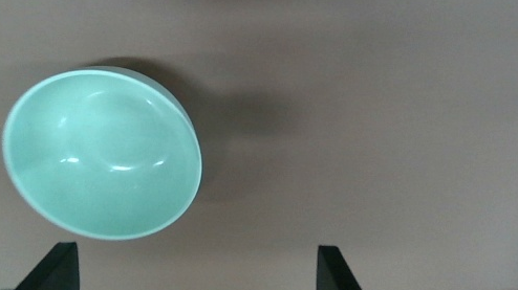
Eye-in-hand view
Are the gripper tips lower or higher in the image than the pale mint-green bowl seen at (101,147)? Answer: Lower.
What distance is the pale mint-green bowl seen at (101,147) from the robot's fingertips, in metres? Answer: 0.18 m.
